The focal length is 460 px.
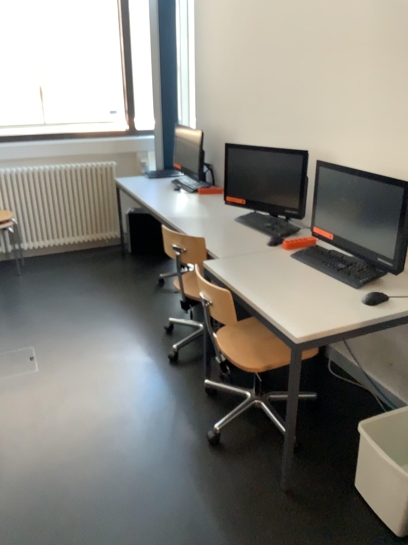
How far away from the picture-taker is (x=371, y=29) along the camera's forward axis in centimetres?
208

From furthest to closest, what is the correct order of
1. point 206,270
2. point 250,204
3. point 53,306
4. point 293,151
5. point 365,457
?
point 53,306 → point 250,204 → point 293,151 → point 206,270 → point 365,457

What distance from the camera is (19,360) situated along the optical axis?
2746 mm

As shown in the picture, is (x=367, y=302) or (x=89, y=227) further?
(x=89, y=227)

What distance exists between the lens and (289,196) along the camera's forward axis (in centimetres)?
270

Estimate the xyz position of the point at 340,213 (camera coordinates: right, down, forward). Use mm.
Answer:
(644, -252, 2145)

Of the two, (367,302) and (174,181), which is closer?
(367,302)

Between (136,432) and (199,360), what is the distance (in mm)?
659

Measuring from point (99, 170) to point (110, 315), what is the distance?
5.57 feet

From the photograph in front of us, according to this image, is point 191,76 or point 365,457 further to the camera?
point 191,76

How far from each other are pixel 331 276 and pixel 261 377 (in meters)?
0.75

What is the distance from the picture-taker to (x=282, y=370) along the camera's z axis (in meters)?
2.47

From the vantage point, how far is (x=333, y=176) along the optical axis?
214cm

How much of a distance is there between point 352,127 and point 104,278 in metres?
2.37

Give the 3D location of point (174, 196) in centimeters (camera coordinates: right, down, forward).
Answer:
(-23, -55, 356)

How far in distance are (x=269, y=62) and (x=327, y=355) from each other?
1.85m

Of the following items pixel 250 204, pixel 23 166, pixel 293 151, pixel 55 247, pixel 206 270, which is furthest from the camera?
pixel 55 247

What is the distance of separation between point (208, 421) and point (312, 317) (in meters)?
0.86

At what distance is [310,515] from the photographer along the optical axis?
5.80 feet

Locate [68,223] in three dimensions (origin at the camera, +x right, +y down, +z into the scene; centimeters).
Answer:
(-130, -41, 437)

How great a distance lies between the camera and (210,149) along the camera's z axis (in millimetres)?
3828

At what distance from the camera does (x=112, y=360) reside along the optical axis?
8.98 feet

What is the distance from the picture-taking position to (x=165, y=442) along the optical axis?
2.11m
